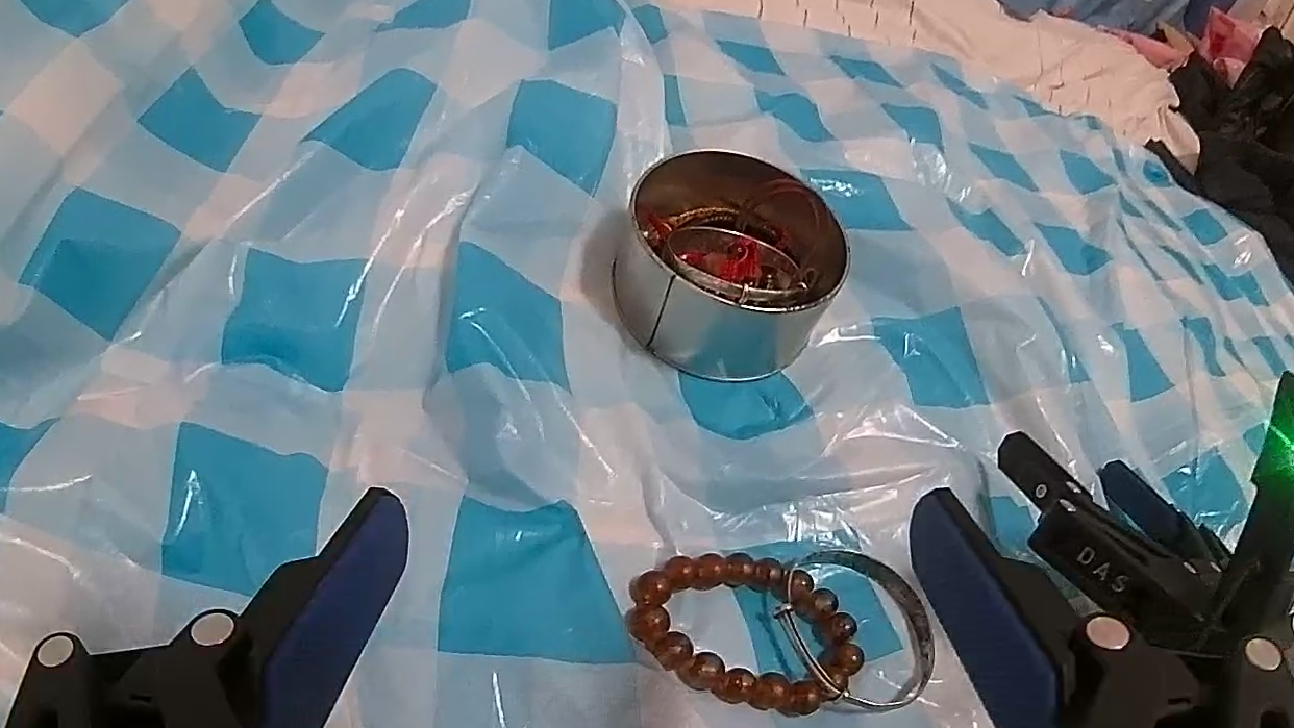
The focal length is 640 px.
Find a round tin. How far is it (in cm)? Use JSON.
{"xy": [691, 276], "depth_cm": 24.5}
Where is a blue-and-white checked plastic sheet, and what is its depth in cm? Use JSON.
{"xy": [222, 215], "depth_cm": 22.8}
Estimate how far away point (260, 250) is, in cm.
23.1
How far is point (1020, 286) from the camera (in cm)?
31.8
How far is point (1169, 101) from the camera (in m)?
0.82
